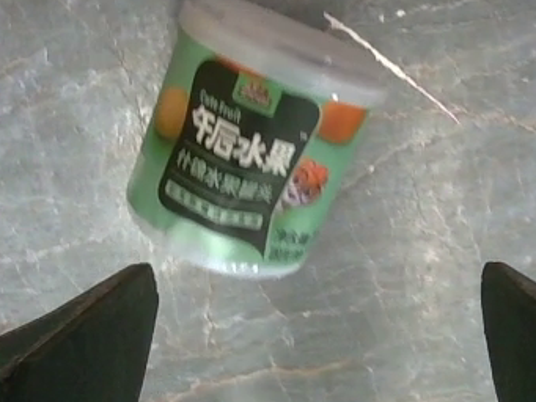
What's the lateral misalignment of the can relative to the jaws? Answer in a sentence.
Seen from the wrist camera, the can is offset from the fingertips by 1.3 cm to the left.
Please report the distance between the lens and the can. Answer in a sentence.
Looking through the camera, the can is about 16.5 cm away.
